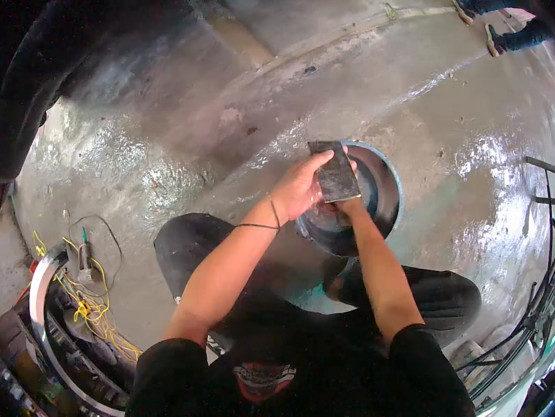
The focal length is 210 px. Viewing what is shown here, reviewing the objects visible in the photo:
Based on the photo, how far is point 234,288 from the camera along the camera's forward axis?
32.2cm

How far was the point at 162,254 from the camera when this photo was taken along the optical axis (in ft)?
1.161

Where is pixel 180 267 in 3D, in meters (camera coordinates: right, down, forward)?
(-0.176, 0.105, 0.347)

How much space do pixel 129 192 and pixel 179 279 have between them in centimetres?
54.1

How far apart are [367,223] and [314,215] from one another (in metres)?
0.179

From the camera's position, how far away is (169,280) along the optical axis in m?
0.356

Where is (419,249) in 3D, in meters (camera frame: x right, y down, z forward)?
(0.604, 0.168, 0.756)

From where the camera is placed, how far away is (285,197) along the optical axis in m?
0.335

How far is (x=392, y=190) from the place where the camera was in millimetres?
463

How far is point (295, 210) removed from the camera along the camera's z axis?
1.201ft

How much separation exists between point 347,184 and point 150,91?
2.494ft

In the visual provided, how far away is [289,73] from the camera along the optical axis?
0.613m

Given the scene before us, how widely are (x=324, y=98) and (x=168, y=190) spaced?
1.960ft

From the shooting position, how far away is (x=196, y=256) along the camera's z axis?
349 mm

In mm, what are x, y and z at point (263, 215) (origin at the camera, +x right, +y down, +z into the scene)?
(-22, 11, 349)

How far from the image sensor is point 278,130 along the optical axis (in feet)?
2.083
